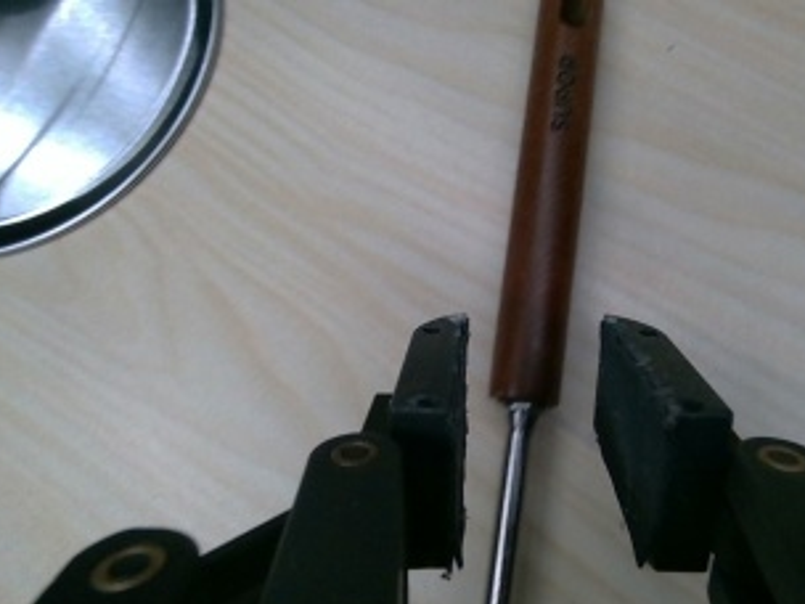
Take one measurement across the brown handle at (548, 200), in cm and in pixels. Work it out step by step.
Physical span: about 1.6 cm
Edge pixels: (515, 197), (578, 204)
Span in pixels = sqrt((578 - 515)^2 + (204 - 197)^2) = 63 px
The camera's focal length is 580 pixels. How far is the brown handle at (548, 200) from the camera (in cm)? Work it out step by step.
Depth = focal length * physical span / span in pixels = 580 * 1.6 / 63 = 14.7 cm
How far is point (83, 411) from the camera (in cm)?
15.8
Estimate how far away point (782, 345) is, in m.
0.143
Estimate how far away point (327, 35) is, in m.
0.173
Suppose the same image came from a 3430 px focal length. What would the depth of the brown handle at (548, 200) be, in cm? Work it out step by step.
Depth = focal length * physical span / span in pixels = 3430 * 1.6 / 63 = 87.1 cm
